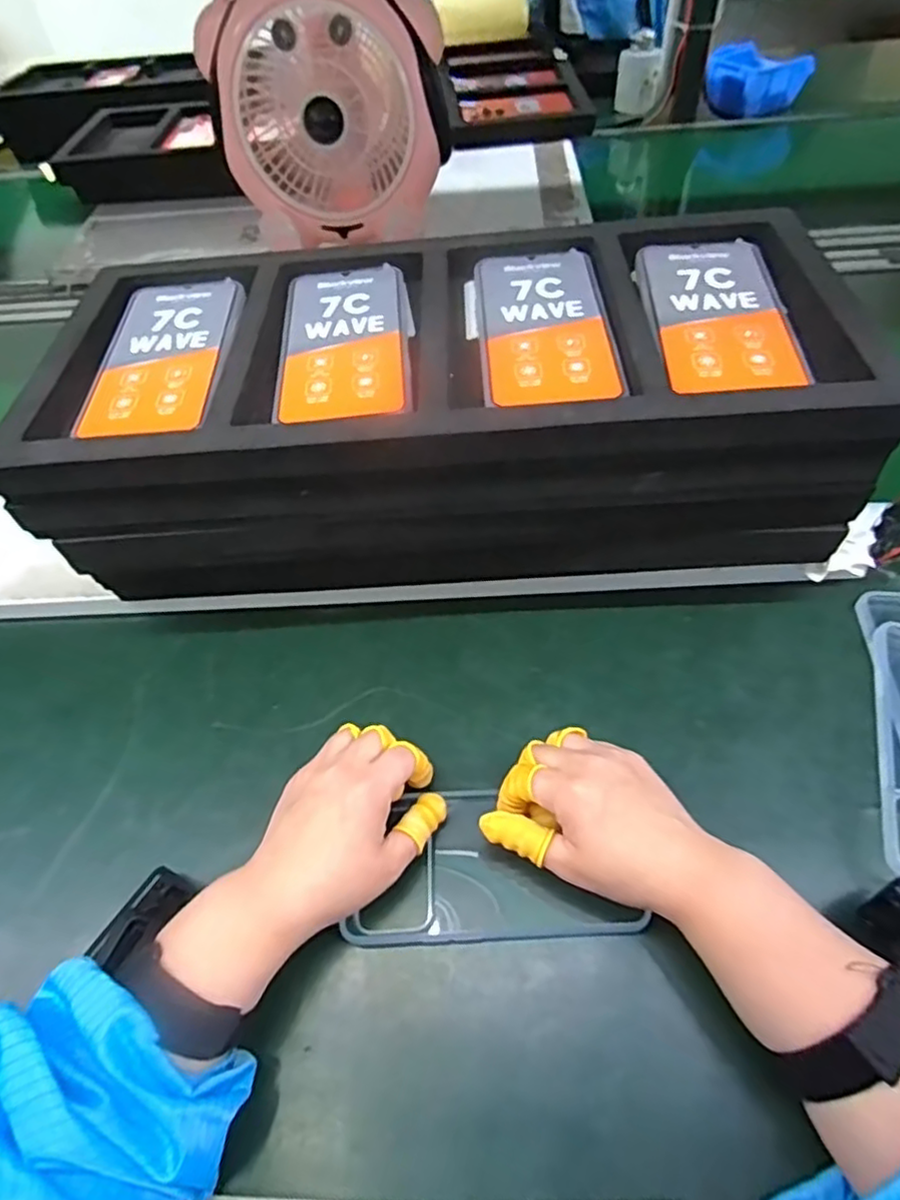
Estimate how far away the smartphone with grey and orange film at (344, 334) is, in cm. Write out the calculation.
Endpoints: (344, 272), (344, 420)
True span ≈ 9.1 cm
Span in the image = 420 - 272 = 148 px
Focal length ≈ 650 px
Depth = focal length · true span / span in the image = 650 · 9.1 / 148 = 40.0 cm
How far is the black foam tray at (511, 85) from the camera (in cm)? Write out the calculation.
Endpoints: (449, 109), (595, 109)
True span ≈ 24.6 cm
Span in the image = 595 - 449 = 146 px
Depth = focal length · true span / span in the image = 650 · 24.6 / 146 = 109.5 cm
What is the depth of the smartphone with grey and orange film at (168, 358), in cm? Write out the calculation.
Endpoints: (72, 437), (243, 288)
True span ≈ 14.2 cm
Span in the image = √((243 - 72)² + (437 - 288)²) = 227 px
Depth = focal length · true span / span in the image = 650 · 14.2 / 227 = 40.7 cm
